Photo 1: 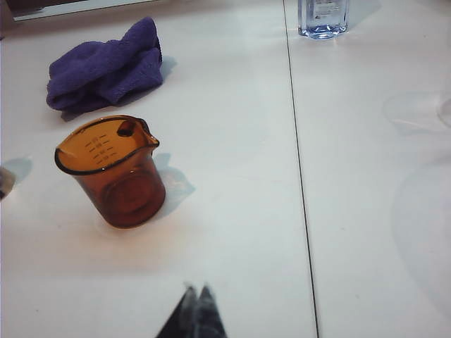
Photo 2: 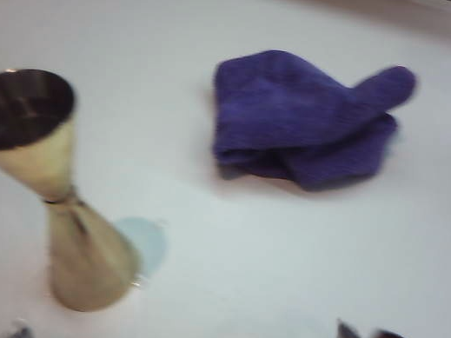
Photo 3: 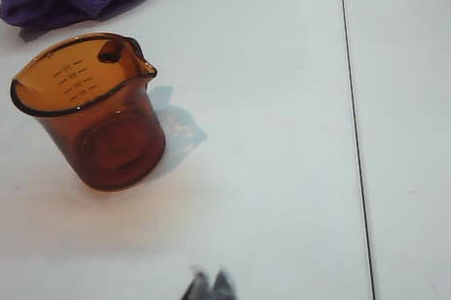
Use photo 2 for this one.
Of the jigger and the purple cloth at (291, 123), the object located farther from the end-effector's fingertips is the purple cloth.
